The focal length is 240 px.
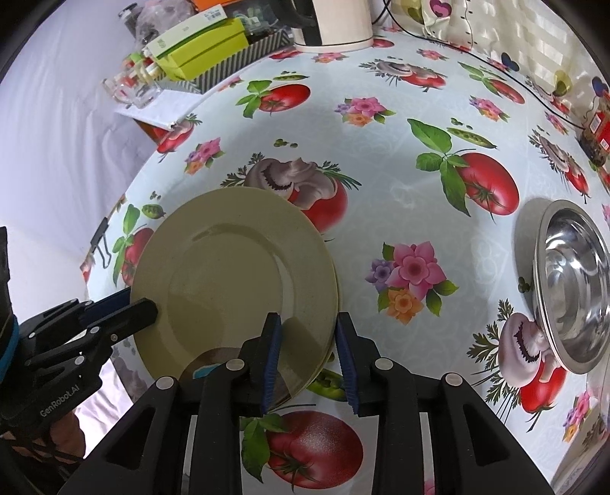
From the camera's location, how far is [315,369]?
0.112 meters

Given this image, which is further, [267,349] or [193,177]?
[193,177]

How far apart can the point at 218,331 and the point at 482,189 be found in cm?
22.9

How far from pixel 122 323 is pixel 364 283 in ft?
0.521

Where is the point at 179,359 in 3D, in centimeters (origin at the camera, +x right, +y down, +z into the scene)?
(-8.4, 6.8, 13.2)

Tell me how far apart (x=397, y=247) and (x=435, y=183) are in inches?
2.65

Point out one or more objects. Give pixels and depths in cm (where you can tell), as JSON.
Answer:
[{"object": "steel bowl", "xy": [571, 281]}, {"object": "tomato-print tablecloth", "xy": [400, 182], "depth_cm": 16.5}]

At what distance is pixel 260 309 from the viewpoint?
135 mm

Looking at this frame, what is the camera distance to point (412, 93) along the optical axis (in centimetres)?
20.0

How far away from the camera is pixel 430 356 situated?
0.122m

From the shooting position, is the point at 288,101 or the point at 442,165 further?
the point at 288,101

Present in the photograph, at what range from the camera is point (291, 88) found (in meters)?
0.243

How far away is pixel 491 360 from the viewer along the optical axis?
109mm

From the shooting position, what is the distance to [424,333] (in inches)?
5.03

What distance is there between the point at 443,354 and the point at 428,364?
0.039 ft

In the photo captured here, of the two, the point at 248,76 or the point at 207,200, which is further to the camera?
the point at 248,76

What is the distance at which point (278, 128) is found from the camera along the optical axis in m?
0.217

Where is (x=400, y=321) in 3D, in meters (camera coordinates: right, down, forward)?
(0.060, 0.039, 0.134)
